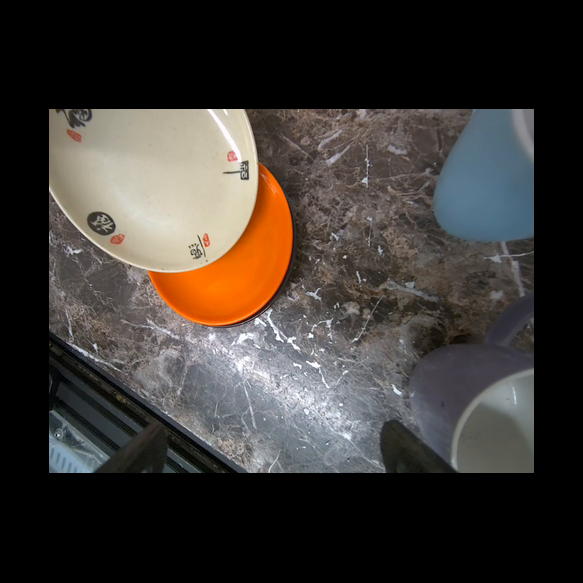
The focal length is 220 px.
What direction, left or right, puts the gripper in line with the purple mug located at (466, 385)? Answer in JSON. {"result": "right"}
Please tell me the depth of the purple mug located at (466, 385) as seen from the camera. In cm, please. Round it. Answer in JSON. {"result_cm": 12}
